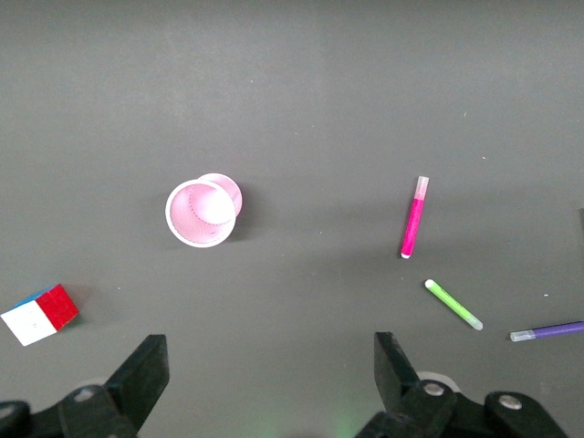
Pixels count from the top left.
**From where this photo was taken, how far away is the colour cube at pixel (39,313) (inches)? Return JSON.**
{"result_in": 21}

**Which of point (376,150) and point (187,369) is at the front, depth-wise? Return JSON.**
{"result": "point (376,150)"}

**Find the depth of point (382,352). (in inches) Return JSON.**
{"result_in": 5}

**How far does point (341,370) lie from the point of view of this shot (inches)? Return JSON.**
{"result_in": 25}

